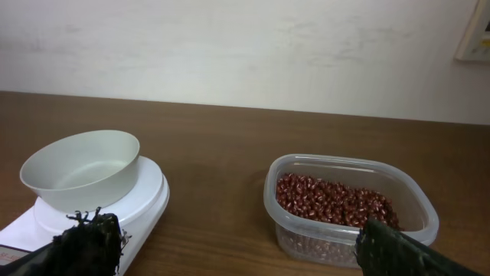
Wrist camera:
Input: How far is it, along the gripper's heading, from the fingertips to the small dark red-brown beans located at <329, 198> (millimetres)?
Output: In the gripper's forward direction, the gap from the tips to the small dark red-brown beans located at <329, 198> measures 151 millimetres.
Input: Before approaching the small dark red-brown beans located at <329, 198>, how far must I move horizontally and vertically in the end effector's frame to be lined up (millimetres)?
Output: The in-plane displacement from the gripper axis to the small dark red-brown beans located at <329, 198> amounts to 95 millimetres to the right and 104 millimetres down.
